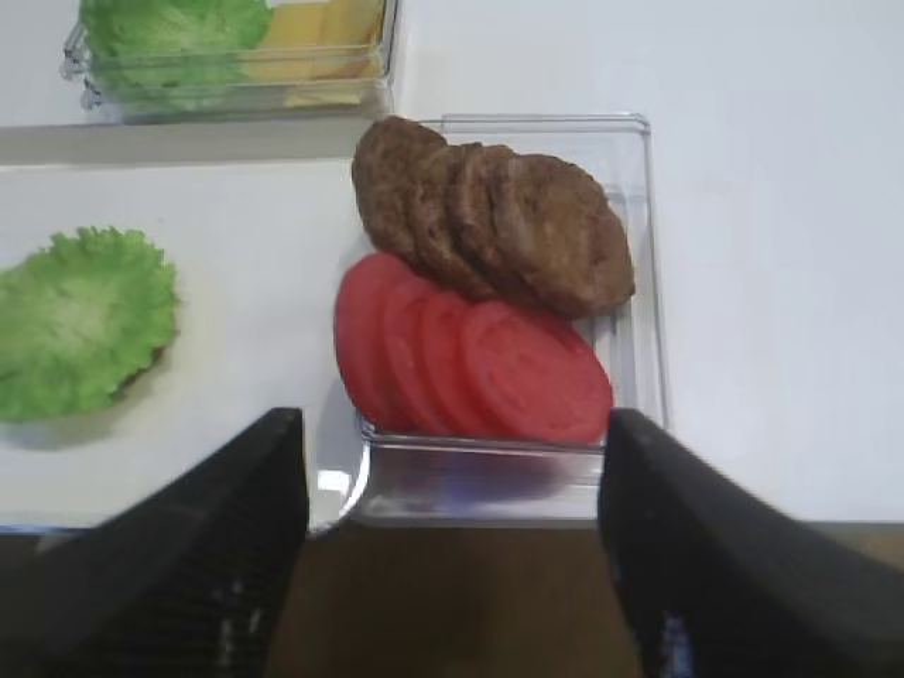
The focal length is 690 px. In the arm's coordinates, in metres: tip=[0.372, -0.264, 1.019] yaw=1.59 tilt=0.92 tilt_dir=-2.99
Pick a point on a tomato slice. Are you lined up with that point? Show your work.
Tomato slice: pixel (531, 370)
Going straight down, the gripper lands at: (530, 613)
Gap right in the image ≈ 0.009 m
Gap up in the image ≈ 0.100 m
Image right, in the arm's axes = (cos(yaw), sin(yaw)) = (cos(1.59), sin(1.59)) = (-0.019, 1.000)
Image up, in the arm's axes = (-sin(yaw), cos(yaw)) = (-1.000, -0.019)
Move = gap right × image right + gap up × image up = 0.009 × (-0.019, 1.000) + 0.100 × (-1.000, -0.019) = (-0.100, 0.007) m
Target = tip + move = (0.372, -0.264) + (-0.100, 0.007) = (0.272, -0.257) m
Length of the move = √((-0.100)² + 0.007²) = 0.100 m
Lined up (within 0.02 m)? 0.100 ≥ 0.02, so no
